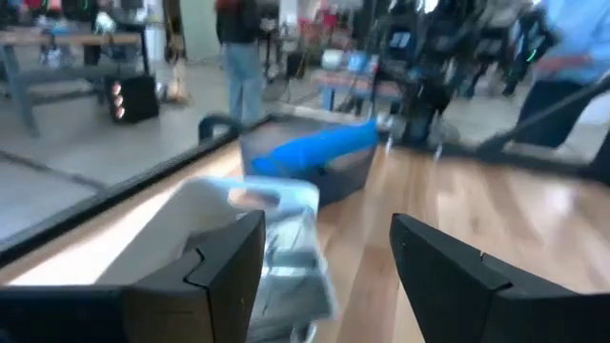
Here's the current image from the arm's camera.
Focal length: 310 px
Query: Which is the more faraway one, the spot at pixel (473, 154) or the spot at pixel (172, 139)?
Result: The spot at pixel (172, 139), it's more distant.
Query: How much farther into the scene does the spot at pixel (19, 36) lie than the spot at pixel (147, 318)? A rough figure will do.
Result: Approximately 2626 mm.
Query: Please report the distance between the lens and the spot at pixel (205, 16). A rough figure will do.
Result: Roughly 4479 mm.
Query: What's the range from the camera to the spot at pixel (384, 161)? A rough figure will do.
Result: Estimated at 642 mm.
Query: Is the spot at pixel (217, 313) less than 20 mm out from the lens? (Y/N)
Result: N.
